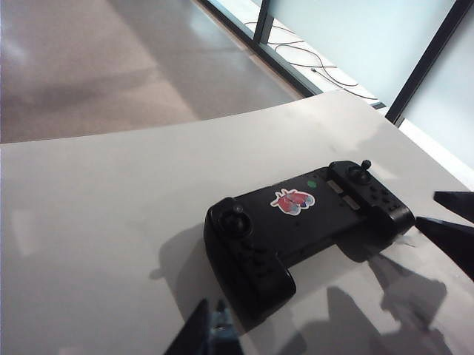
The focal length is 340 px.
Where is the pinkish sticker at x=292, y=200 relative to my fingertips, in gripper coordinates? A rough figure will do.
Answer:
It's 6 centimeters to the right, 11 centimeters down and 23 centimeters forward.
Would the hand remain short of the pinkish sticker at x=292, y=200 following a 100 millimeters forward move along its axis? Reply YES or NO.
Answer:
YES
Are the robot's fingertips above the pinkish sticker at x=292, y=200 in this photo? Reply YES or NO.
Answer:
NO.
